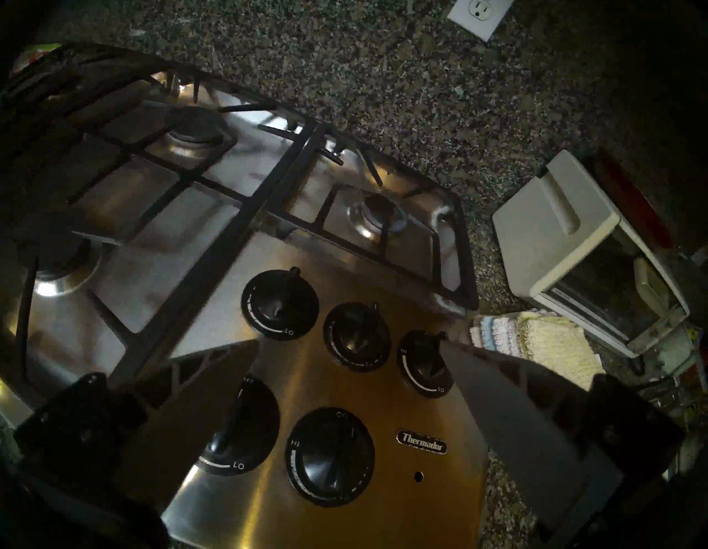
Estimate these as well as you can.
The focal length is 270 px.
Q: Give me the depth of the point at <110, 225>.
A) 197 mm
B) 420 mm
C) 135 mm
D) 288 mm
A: A
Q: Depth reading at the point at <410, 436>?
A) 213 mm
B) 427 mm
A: A
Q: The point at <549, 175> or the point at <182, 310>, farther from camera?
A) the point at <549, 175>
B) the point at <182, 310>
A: A
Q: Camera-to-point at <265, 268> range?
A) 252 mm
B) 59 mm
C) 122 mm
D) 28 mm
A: A
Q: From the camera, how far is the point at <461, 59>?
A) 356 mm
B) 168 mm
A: A
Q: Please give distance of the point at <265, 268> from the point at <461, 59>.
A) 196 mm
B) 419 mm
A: B
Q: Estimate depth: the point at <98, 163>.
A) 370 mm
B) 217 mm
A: B
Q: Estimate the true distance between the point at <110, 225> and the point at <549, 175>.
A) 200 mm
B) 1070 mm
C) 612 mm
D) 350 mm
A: C
